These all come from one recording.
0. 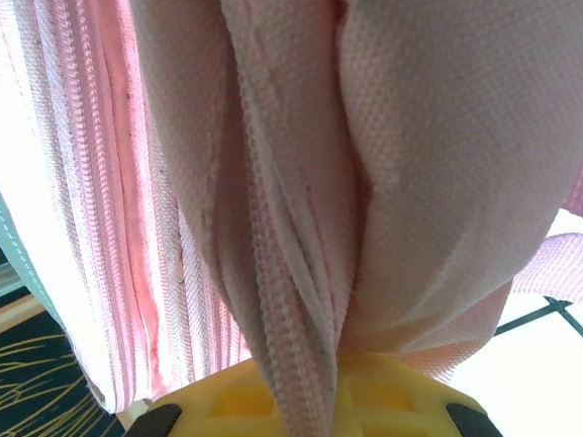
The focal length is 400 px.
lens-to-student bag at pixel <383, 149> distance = 60 millimeters
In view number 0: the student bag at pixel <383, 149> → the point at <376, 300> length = 30 millimeters
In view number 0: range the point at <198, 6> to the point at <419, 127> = 36 millimeters
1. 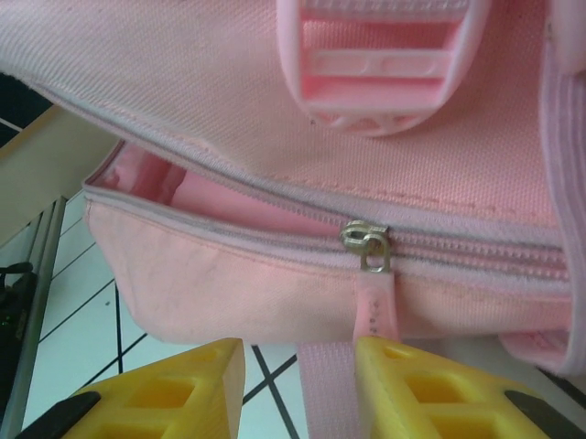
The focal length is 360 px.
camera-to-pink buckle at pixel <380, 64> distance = 69 millimeters
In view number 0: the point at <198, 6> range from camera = 56 millimeters
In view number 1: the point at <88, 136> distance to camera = 594 millimeters
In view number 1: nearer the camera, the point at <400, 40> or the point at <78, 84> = the point at <400, 40>
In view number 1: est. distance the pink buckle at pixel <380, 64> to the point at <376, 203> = 39 millimeters
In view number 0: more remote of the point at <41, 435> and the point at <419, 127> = the point at <41, 435>
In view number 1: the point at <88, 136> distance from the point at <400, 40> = 646 millimeters
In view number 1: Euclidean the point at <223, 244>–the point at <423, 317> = 77 millimeters
